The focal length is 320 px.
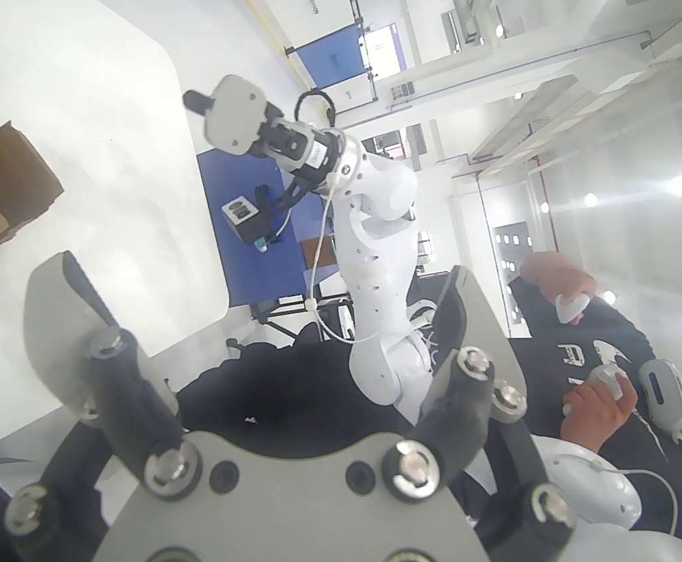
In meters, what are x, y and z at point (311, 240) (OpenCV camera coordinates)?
(-0.076, -0.105, 0.829)

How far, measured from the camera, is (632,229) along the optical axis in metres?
5.207

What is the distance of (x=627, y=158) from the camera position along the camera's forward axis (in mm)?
5066

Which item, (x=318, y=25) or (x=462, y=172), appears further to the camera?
(x=462, y=172)

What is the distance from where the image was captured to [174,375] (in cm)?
131.0

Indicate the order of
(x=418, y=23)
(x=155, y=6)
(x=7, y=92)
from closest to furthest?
(x=7, y=92), (x=155, y=6), (x=418, y=23)

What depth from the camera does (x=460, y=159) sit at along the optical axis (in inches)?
283.31

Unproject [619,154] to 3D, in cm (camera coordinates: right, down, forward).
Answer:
(434.8, -196.9, 517.8)

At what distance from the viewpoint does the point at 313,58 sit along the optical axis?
4.478 meters

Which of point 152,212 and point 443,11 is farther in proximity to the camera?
point 443,11

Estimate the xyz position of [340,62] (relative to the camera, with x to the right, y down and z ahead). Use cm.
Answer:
(1.6, -335.5, 468.5)

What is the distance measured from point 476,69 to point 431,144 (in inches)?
80.29

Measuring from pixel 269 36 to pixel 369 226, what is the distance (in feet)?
14.687

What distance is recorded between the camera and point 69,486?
0.220ft

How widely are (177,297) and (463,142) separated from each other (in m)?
7.775

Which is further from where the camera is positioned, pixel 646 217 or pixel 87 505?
pixel 646 217

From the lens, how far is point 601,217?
5.717 m

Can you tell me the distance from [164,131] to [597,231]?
7.148 m

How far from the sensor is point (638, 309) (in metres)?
5.317

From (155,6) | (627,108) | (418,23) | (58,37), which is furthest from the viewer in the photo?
(418,23)

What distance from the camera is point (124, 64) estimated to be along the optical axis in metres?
0.476

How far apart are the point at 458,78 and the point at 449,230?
2.984 m

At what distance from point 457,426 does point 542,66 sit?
21.494 ft
